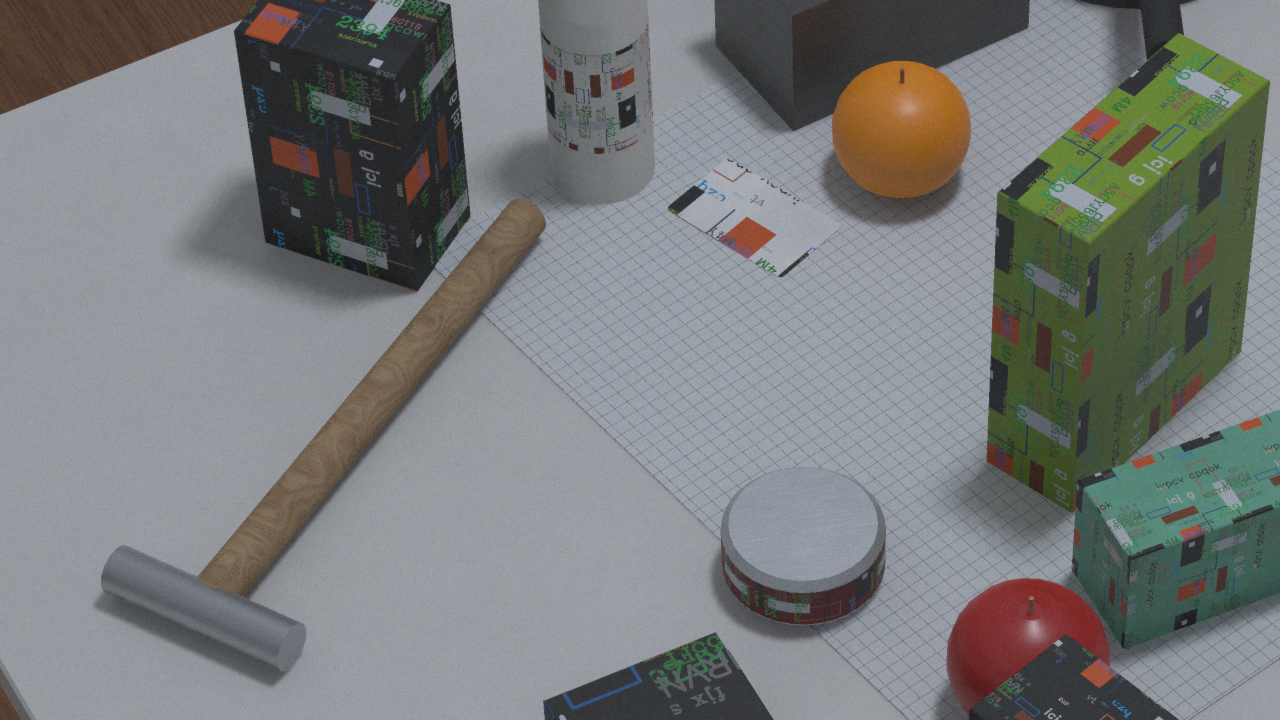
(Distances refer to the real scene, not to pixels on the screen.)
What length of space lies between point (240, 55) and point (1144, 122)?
493 millimetres

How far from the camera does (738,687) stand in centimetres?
198.3

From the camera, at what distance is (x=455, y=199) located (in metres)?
2.239

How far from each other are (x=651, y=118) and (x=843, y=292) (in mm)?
150

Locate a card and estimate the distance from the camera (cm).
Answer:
[754,218], 225.7 cm

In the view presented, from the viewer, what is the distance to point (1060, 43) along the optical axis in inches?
92.43

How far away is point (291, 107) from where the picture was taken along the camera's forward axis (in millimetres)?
2165

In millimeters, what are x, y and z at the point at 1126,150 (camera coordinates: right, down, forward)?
(243, -105, 1995)

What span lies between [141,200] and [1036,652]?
633mm

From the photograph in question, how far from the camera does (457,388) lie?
7.147ft

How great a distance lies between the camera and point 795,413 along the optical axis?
2155 millimetres

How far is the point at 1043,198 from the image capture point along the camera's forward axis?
1.974 metres

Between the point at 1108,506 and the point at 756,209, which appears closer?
the point at 1108,506

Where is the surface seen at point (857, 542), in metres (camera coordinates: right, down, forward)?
(0.111, 0.094, 2.045)

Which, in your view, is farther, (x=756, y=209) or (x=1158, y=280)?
(x=756, y=209)

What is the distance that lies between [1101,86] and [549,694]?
54.0 cm

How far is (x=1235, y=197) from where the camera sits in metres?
2.064
